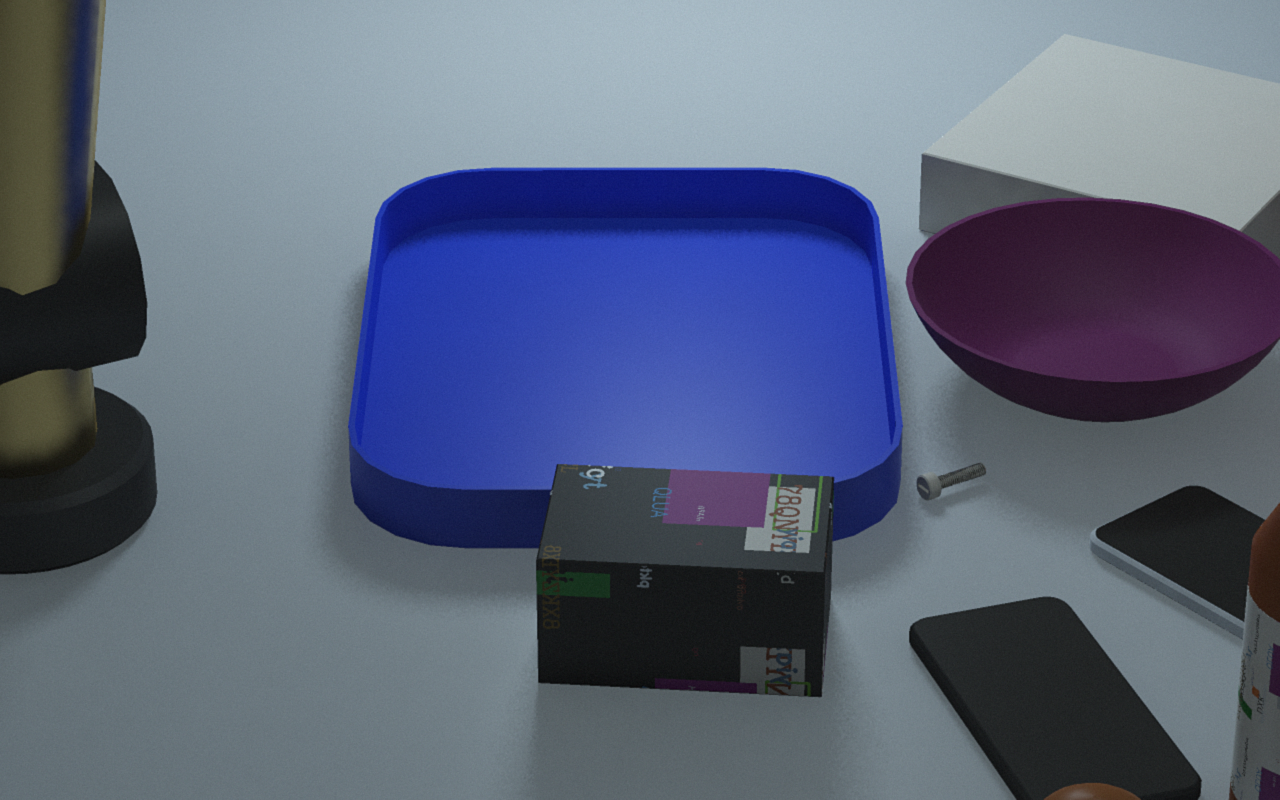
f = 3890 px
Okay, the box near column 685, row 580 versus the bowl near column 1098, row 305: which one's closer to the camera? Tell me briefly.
The box, I think.
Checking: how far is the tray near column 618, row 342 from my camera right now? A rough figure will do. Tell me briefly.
I'd say 1.8 meters.
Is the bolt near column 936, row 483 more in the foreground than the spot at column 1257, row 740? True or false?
False.
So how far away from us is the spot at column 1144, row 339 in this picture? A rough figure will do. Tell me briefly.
1.8 meters.
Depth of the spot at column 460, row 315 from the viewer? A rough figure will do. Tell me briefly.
Close to 1.8 meters.
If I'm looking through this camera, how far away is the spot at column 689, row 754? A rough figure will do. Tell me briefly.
Depth: 1.5 meters.
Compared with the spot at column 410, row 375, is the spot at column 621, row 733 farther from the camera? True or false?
False.
